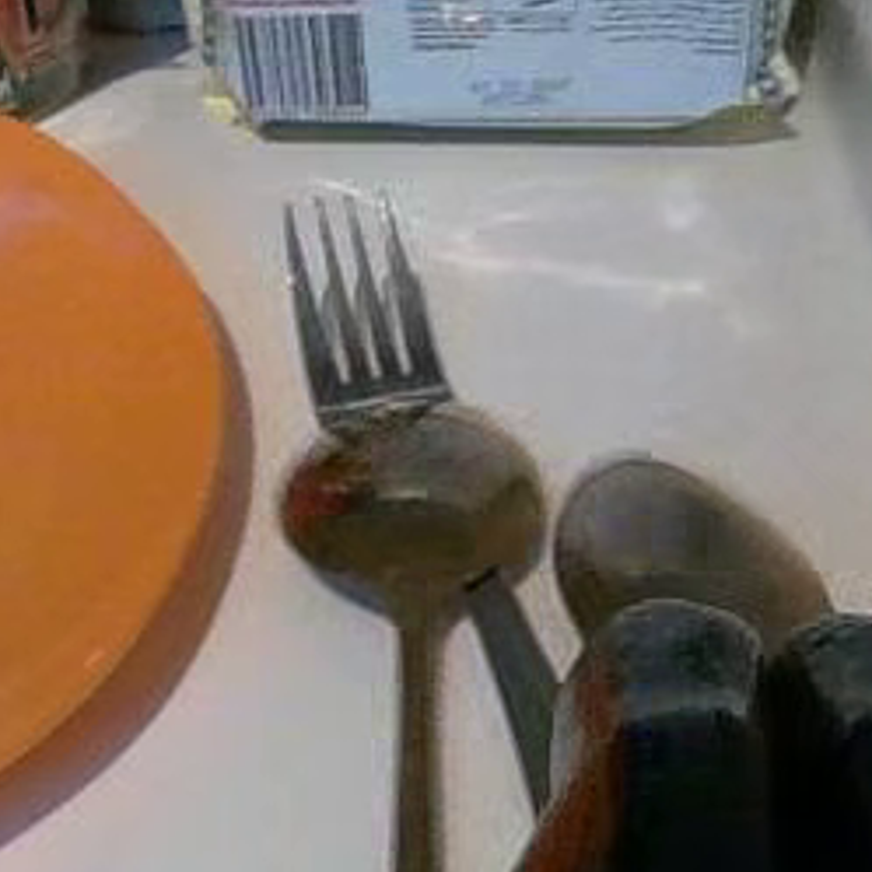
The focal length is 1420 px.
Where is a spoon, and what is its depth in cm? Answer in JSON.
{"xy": [674, 537], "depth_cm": 23.3}
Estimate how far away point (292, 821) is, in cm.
18.7
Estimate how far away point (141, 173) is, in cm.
34.4
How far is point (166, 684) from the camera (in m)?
0.204
